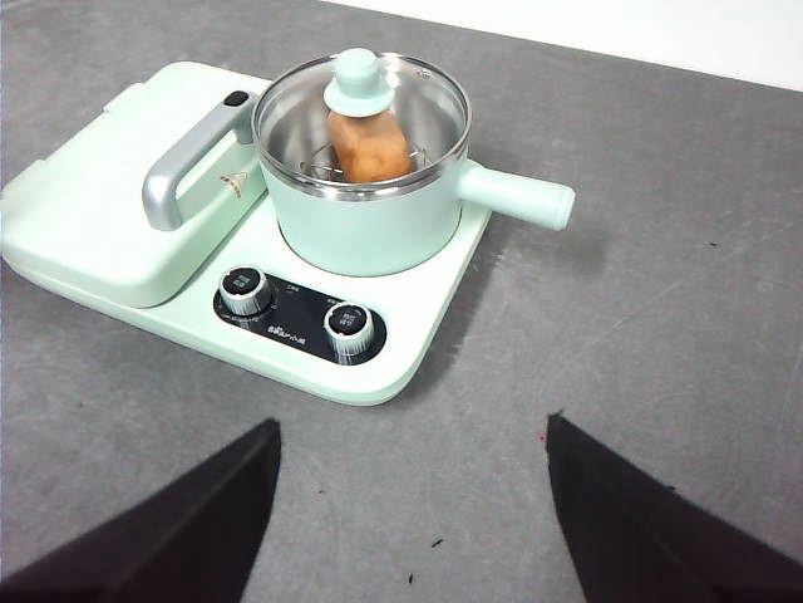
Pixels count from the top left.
> Which of these two is farther away from the gripper's fingertips: the orange-brown potato or the brushed silver-grey handle?
the brushed silver-grey handle
> Which horizontal direction does the small mint-green steamer take toward the brushed silver-grey handle in this image, right or left?
left
> Relative to the brushed silver-grey handle, is the small mint-green steamer up or down in the image?
down
